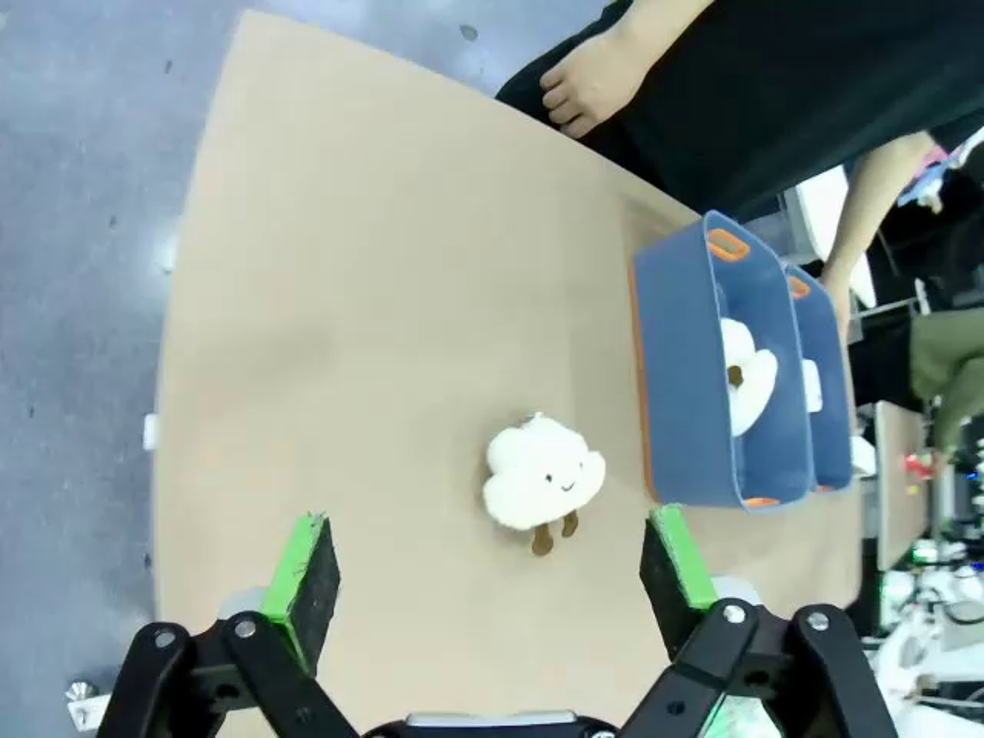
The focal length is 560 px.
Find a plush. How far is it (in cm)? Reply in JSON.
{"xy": [548, 475], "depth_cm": 36.8}
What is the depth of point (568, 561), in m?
0.42
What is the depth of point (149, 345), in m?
0.95
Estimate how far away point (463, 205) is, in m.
0.41
